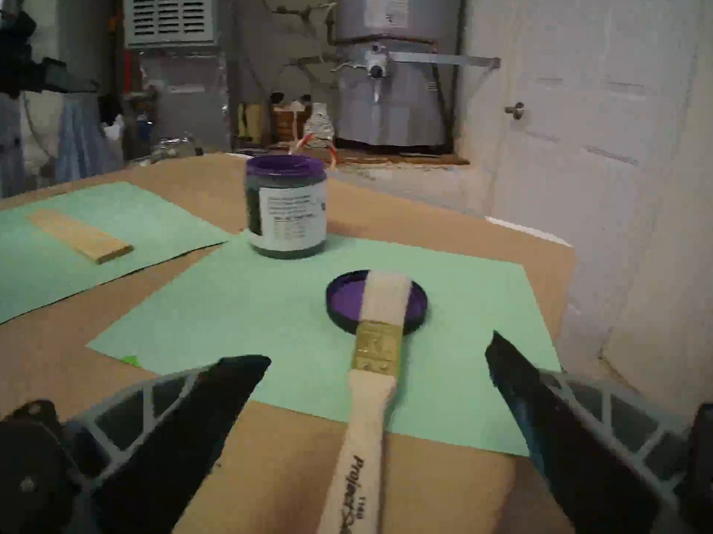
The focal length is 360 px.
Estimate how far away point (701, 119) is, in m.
0.708
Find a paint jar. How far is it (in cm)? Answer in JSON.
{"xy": [286, 185], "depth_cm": 28.7}
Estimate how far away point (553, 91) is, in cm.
123.4
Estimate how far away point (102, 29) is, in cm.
139.9
